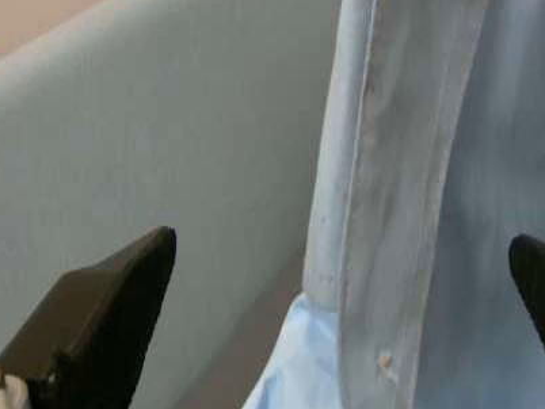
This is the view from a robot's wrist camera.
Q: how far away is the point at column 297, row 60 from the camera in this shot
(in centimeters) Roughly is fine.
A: 73 cm
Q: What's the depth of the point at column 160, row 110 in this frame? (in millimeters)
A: 607 mm
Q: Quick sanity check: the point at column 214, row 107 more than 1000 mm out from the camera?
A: no
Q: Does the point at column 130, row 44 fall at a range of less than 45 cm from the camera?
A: no
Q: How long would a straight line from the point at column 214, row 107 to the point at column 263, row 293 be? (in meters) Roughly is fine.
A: 0.22 m
